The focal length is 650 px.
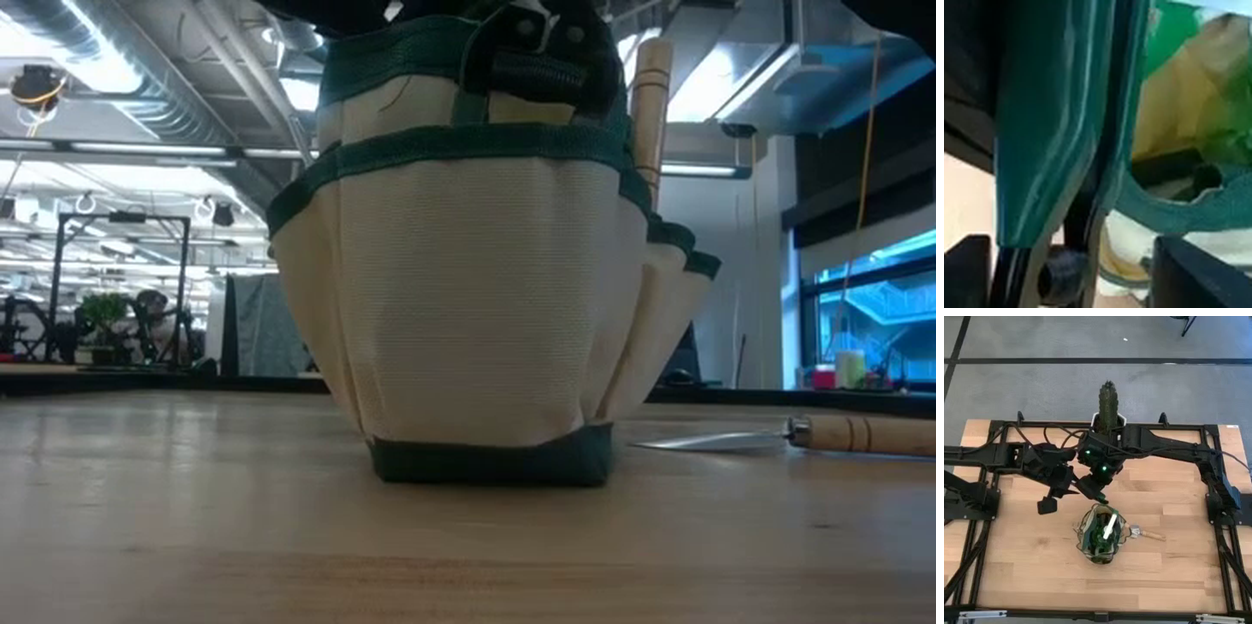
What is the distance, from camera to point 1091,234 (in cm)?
11.5

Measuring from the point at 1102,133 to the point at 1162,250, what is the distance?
0.02 metres

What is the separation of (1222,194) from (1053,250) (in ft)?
0.49

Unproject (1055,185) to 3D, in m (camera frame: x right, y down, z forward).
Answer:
(-0.007, 0.005, 0.096)

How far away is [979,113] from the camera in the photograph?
104 millimetres

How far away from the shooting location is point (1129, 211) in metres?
0.24

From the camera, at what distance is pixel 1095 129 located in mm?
97

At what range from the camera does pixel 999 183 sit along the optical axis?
0.10m

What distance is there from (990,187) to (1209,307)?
32.3cm

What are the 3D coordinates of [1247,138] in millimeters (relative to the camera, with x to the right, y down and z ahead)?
(61, -6, 285)

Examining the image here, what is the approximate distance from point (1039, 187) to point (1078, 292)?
0.03 metres

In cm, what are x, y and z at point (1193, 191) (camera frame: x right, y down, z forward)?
(3.6, 1.5, 26.1)

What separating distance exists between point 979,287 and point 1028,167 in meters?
0.02

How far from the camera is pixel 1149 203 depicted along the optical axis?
9.44 inches

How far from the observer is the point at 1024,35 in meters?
0.10

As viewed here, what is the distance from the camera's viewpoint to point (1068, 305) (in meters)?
0.12

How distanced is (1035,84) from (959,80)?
12mm

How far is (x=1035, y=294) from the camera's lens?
100 mm
